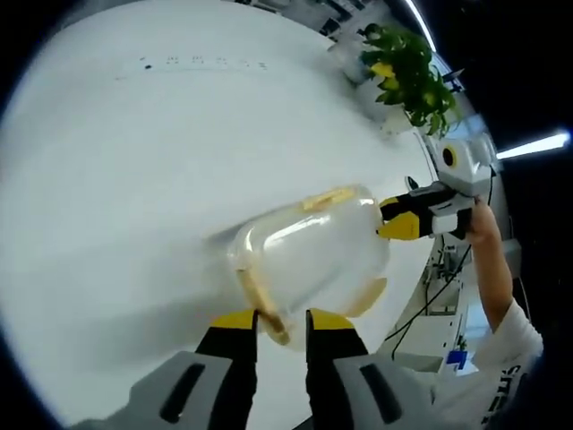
Estimate the depth separation of point (x=173, y=116) relative to the white desk at pixel (x=134, y=162). [inches] Roughly is fine. Answer: 1
which one closer to camera, the yellow latch at pixel (x=264, y=305) or point (x=175, y=124)? Answer: yellow latch at pixel (x=264, y=305)
Now find how far the white desk at pixel (x=134, y=162) is from the yellow latch at pixel (x=264, y=305). [inches] Roughly is fine. Answer: 7
Need the closer of point (x=246, y=322) and point (x=140, y=183) to the camera. Answer: point (x=246, y=322)
Looking at this photo, is point (x=366, y=204) farther from the camera than point (x=183, y=206)? (yes/no) Answer: yes
What's the distance from my viewpoint to point (x=288, y=250)? [inches] Roughly is fine. Answer: 7
